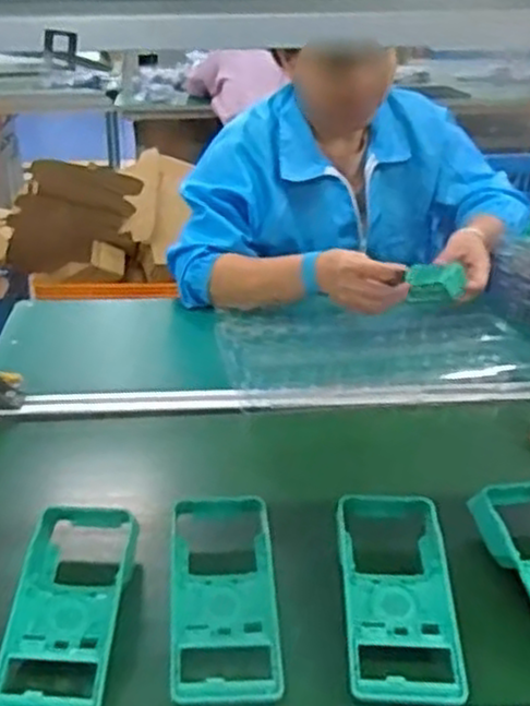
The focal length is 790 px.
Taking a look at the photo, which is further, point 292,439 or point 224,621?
point 292,439

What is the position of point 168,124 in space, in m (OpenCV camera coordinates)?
(-0.355, -0.842, 2.850)

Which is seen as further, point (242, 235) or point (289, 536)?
point (242, 235)

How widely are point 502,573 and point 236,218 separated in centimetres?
63.2

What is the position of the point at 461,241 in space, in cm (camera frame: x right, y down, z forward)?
(27.9, -16.0, 114.1)

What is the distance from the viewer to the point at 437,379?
96.7cm

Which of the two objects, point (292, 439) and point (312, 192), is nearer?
point (292, 439)

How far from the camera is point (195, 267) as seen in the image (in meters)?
1.138

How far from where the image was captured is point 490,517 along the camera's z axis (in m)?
0.705

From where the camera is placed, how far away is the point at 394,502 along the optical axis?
0.701 m

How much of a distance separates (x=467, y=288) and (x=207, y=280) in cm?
36.2

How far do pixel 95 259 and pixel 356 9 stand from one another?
5.464 feet

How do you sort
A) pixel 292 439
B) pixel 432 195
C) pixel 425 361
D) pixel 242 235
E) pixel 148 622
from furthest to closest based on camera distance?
pixel 432 195, pixel 242 235, pixel 425 361, pixel 292 439, pixel 148 622

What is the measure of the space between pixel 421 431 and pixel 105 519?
0.410 metres

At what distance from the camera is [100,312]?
1262mm

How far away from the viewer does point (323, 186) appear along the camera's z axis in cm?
118.8

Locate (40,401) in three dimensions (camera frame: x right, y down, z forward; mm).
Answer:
(-260, 56, 912)

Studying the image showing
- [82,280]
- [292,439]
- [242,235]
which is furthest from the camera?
[82,280]

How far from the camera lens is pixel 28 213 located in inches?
77.29

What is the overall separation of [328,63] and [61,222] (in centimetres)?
110.4

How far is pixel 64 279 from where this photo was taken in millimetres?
2025

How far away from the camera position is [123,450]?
91.1 centimetres

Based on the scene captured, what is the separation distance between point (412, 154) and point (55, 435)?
28.62 inches
